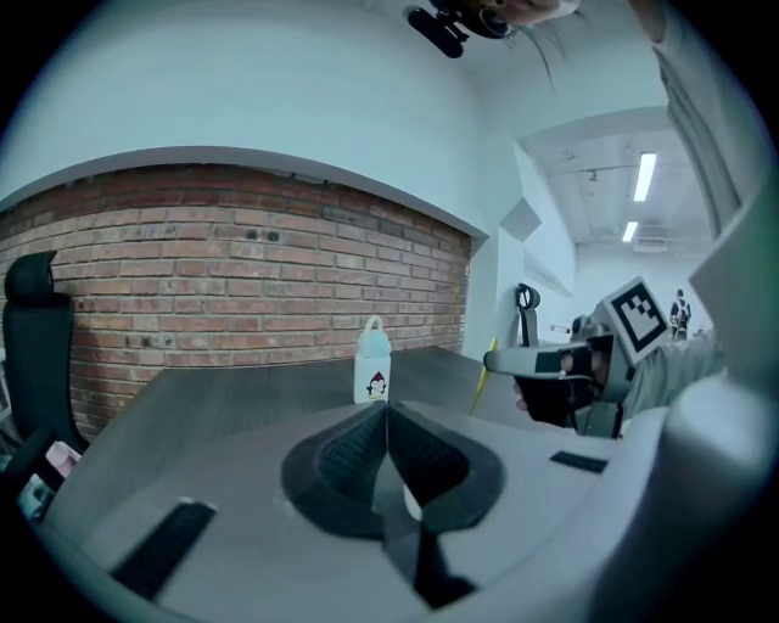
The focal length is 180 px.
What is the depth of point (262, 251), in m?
0.514
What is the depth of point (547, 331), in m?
2.374
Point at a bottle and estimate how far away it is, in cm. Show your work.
Pixel: (373, 365)
Opposite edges: (354, 358), (389, 360)
Size in pixels = √((389 - 354)² + (360 - 358)²) = 35 px
True size ≈ 7.9 cm
Depth = focal length × true size / size in pixels = 180 × 7.9 / 35 = 40.6 cm
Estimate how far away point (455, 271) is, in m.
1.017
